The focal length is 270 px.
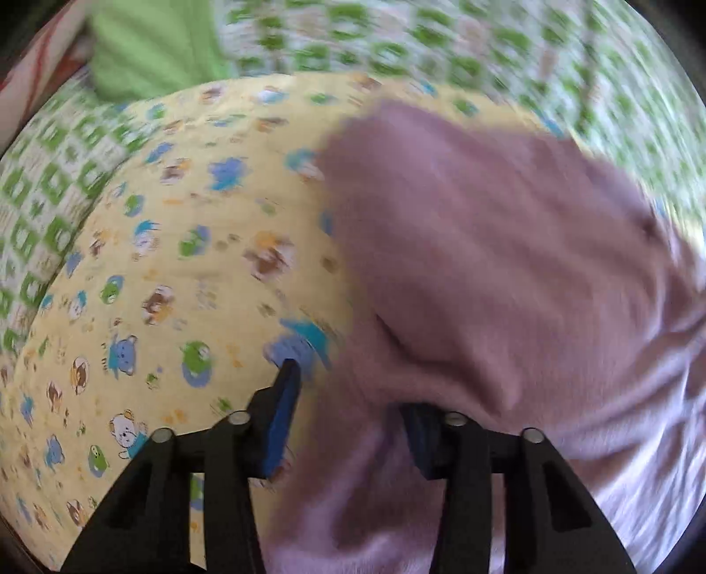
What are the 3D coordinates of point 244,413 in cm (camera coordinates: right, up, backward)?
(-3.3, -3.7, -7.6)

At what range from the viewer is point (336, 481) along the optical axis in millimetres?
95

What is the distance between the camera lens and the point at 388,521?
89 mm

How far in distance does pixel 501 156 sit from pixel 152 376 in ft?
0.87

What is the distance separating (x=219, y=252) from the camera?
15.6 centimetres

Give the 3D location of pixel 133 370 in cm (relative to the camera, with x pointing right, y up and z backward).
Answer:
(-13.7, -4.7, -13.1)

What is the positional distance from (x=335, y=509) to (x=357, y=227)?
128 mm

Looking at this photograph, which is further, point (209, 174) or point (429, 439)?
point (209, 174)

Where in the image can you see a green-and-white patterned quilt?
(39, 198)

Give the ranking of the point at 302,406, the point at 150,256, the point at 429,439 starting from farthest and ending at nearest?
1. the point at 150,256
2. the point at 302,406
3. the point at 429,439

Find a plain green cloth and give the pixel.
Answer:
(146, 48)

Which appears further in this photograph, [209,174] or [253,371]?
[209,174]

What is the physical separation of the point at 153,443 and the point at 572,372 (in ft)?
0.57

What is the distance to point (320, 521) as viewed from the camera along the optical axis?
89mm

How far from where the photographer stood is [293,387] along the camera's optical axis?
0.324ft

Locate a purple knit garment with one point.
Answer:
(485, 264)

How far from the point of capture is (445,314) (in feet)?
0.32

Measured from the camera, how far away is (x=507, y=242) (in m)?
0.12

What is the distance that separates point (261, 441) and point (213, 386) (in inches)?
2.92

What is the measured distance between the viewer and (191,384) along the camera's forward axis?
0.418ft
